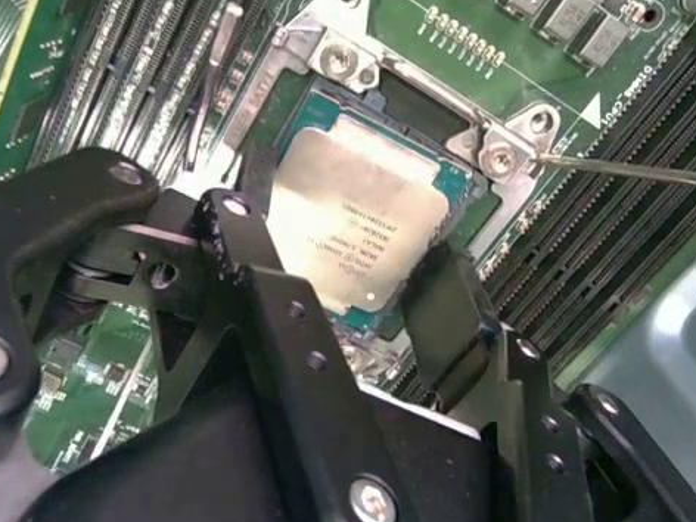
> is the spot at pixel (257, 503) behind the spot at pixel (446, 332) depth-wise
No
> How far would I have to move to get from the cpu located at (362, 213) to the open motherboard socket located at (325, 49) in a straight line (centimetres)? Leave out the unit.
3.9
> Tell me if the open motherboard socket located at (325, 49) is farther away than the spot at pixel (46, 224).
Yes
